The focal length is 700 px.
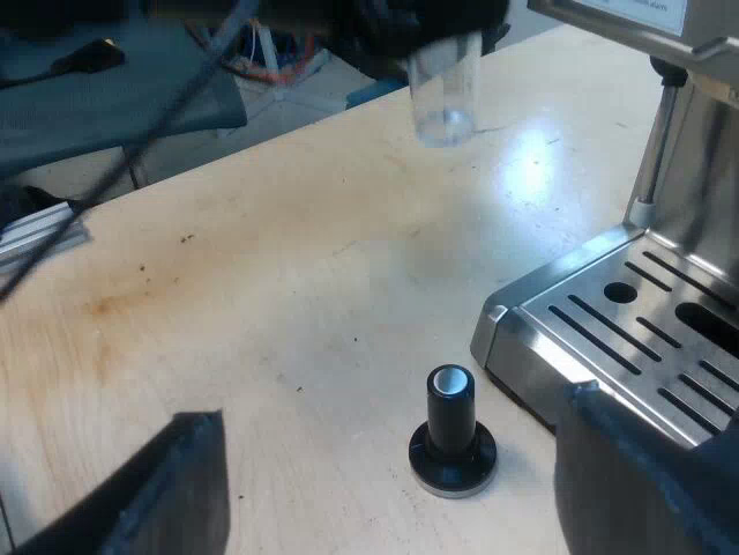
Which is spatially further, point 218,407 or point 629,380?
point 218,407

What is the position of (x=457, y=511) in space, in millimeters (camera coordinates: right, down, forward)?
(42, 120, 385)

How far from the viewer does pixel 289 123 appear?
220.9cm

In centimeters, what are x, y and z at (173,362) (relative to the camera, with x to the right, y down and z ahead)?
(-14.2, 4.9, 48.7)

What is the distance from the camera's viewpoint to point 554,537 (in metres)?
0.368

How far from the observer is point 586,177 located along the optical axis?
23.90 inches

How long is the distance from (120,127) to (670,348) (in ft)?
3.704

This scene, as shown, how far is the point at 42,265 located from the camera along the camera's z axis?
0.581m

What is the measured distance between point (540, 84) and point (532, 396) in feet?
1.434

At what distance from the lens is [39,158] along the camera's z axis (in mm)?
1244

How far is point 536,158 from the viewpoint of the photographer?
0.635 meters

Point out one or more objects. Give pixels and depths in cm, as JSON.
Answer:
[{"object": "thin metal wand", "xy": [665, 127], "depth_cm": 39.4}, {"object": "tamper", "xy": [453, 434], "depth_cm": 37.3}]

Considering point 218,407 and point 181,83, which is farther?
point 181,83

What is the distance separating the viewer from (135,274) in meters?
0.561

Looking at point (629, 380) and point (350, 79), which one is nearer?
point (629, 380)

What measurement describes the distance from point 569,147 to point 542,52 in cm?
20.4

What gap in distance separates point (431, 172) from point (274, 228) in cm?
15.1

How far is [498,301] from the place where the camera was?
426mm
